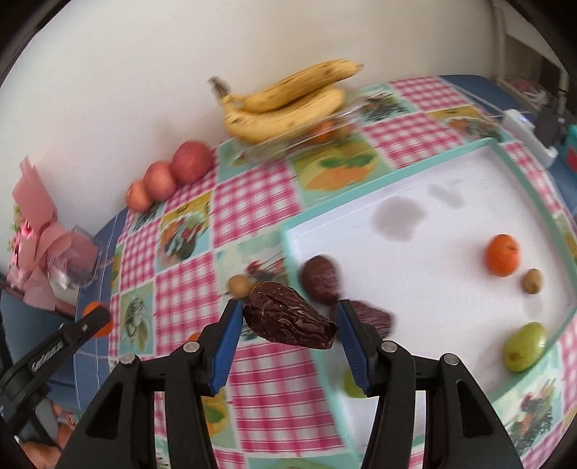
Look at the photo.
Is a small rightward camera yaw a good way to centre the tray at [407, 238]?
yes

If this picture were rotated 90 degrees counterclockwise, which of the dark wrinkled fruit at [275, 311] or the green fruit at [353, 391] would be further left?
the dark wrinkled fruit

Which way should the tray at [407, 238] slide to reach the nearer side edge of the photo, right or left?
right

